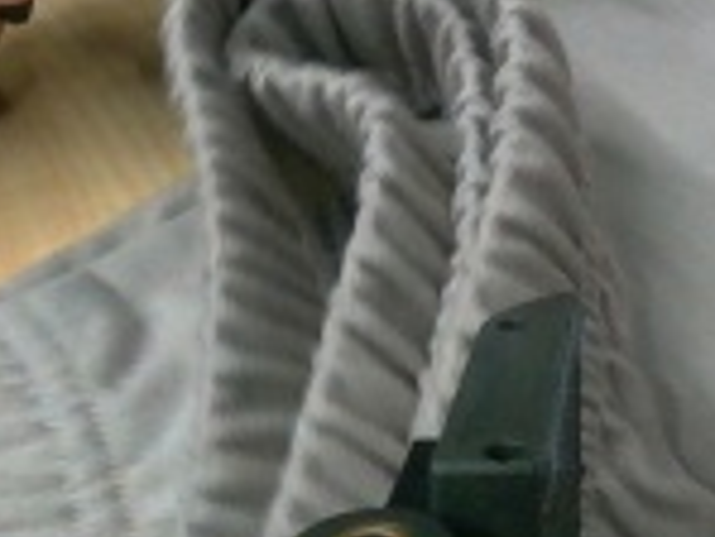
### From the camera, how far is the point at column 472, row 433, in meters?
0.076 meters

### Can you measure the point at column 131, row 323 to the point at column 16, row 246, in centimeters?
4.9 centimeters

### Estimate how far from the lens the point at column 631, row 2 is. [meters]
0.211 meters

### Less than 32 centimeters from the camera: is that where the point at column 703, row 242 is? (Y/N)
Y

